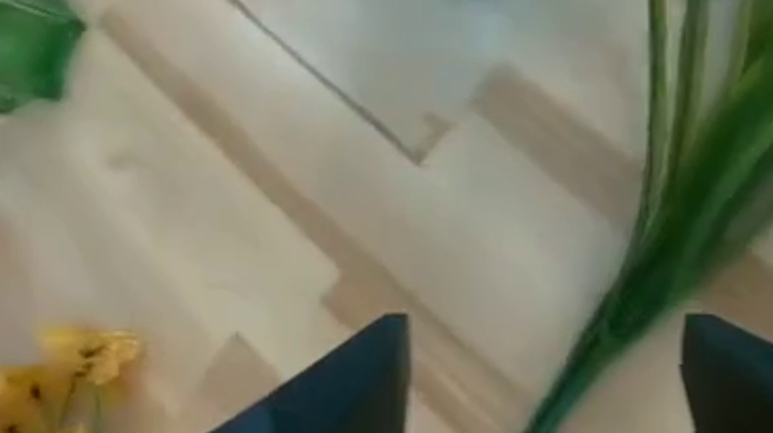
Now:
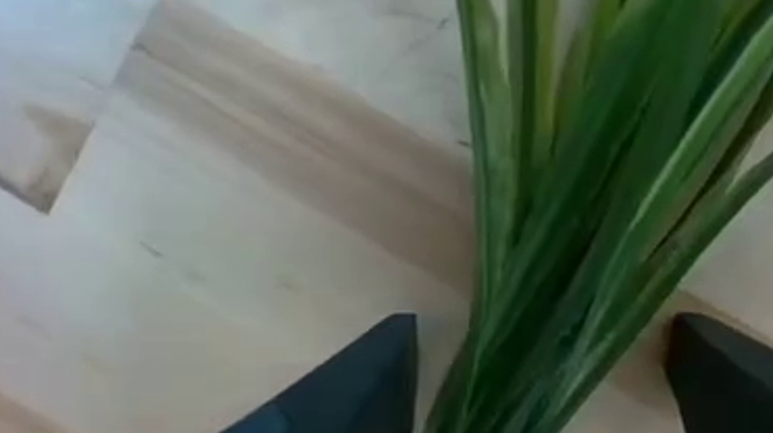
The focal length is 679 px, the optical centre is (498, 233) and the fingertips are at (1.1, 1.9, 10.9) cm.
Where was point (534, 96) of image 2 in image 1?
[683, 135]
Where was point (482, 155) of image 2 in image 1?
[649, 165]
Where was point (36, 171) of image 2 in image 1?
[418, 143]
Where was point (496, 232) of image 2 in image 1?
[650, 207]
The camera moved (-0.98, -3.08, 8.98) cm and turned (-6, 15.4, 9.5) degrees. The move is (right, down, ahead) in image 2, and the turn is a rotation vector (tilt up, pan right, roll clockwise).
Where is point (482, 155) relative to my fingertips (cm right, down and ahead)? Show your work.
Same point in image 1: (649, 165)
Lens distortion: small
With the camera's turn undone = (649, 165) rotated by (6, -15.4, -9.5) degrees = (447, 85)
Shift in y = 85 - 155 = -70 px
Pixels from centre = 85 - 233 = -148 px
Depth = (focal length * move down - pixels from centre * move ahead) / shift = (679 * (-3.08) - (-148) * 8.98) / (-70) = (-2091.32 - (-1329.04)) / (-70) = -762.28 / (-70) = 10.9 cm
Right of the camera = (x - centre x) * depth / focal length = (482 - 498) * 10.9 / 679 = -0.3 cm
Down from the camera = (y - centre y) * depth / focal length = (155 - 233) * 10.9 / 679 = -1.3 cm
Offset = (right, down, depth) - fingertips = (-0.3, -1.3, 10.9) - (1.1, 1.9, 10.9) = (-1.4, -3.2, 0.0) cm
Between the fingers? no
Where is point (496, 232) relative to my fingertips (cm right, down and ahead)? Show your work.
Same point in image 1: (650, 207)
Lens distortion: small
With the camera's turn undone = (650, 207) rotated by (6, -15.4, -9.5) degrees = (454, 127)
Shift in y = 127 - 232 = -105 px
Pixels from centre = 127 - 233 = -106 px
Depth = (focal length * move down - pixels from centre * move ahead) / shift = (679 * (-3.08) - (-106) * 8.98) / (-105) = (-2091.32 - (-951.88)) / (-105) = -1139.44 / (-105) = 10.9 cm
Right of the camera = (x - centre x) * depth / focal length = (496 - 498) * 10.9 / 679 = 0.0 cm
Down from the camera = (y - centre y) * depth / focal length = (232 - 233) * 10.9 / 679 = 0.0 cm
Offset = (right, down, depth) - fingertips = (0.0, 0.0, 10.9) - (1.1, 1.9, 10.9) = (-1.1, -1.9, 0.0) cm
Between the fingers? maybe
